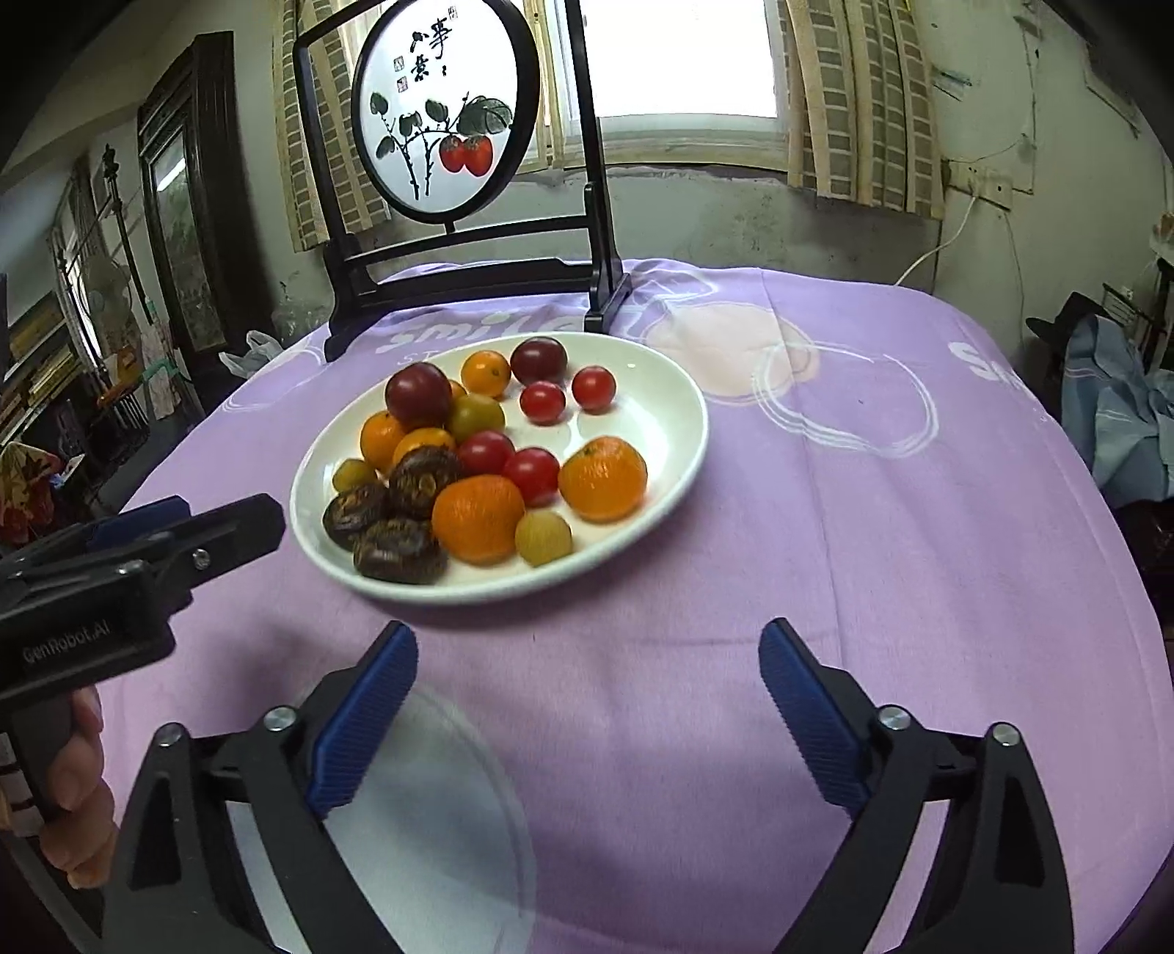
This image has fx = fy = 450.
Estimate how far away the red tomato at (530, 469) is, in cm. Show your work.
Real span ~ 3.1 cm
Endpoints: (517, 452), (554, 498)
Span in pixels = sqrt((554 - 517)**2 + (498 - 452)**2) = 59 px
Distance = focal length * real span / span in pixels = 450 * 3.1 / 59 = 23.6 cm
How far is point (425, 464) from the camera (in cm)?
21.9
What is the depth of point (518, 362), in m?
0.319
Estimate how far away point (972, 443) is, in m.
0.233
